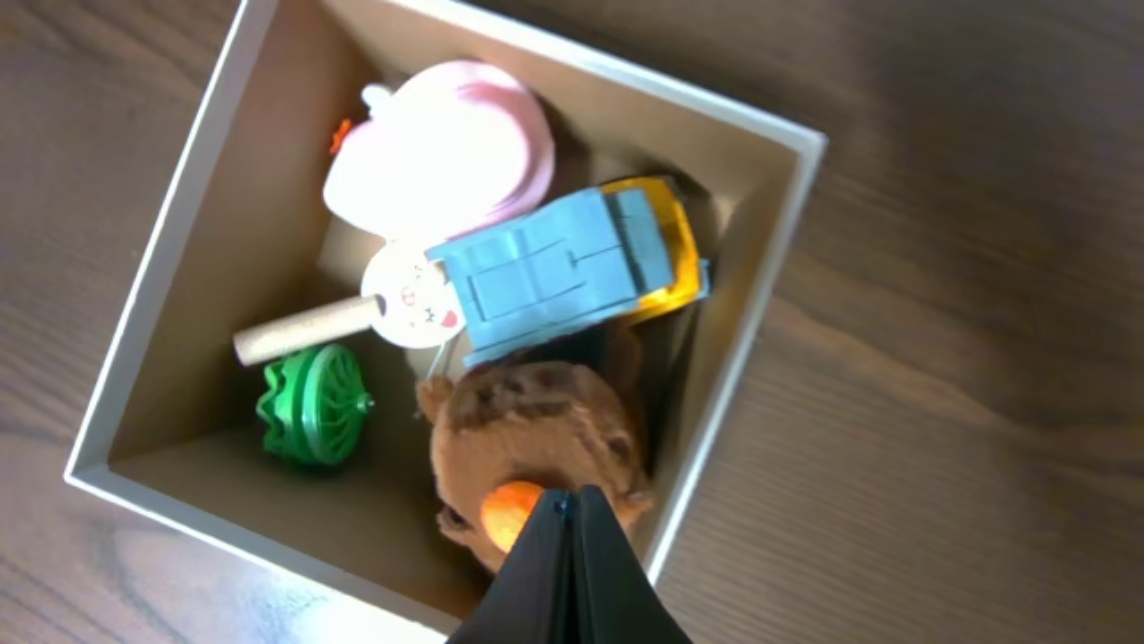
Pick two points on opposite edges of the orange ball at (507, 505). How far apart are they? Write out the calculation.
Real size ≈ 1.8 cm
Endpoints: (490, 537), (521, 481)
Size in pixels = √((521 − 490)² + (537 − 481)²) = 64 px
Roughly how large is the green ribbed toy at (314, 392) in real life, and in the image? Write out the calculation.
Real size ≈ 4.8 cm
Endpoints: (314, 347), (314, 464)
Size in pixels = 464 − 347 = 117 px
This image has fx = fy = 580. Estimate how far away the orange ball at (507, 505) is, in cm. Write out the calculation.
Depth = focal length × real size / size in pixels = 580 × 1.8 / 64 = 16.3 cm
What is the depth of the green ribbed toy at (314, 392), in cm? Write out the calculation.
Depth = focal length × real size / size in pixels = 580 × 4.8 / 117 = 23.8 cm
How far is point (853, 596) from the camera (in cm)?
27.2
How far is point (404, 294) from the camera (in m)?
0.254
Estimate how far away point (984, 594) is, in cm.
26.9
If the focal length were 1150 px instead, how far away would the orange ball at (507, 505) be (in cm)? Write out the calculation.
Depth = focal length × real size / size in pixels = 1150 × 1.8 / 64 = 32.3 cm
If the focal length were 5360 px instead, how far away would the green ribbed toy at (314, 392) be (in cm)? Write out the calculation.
Depth = focal length × real size / size in pixels = 5360 × 4.8 / 117 = 219.9 cm
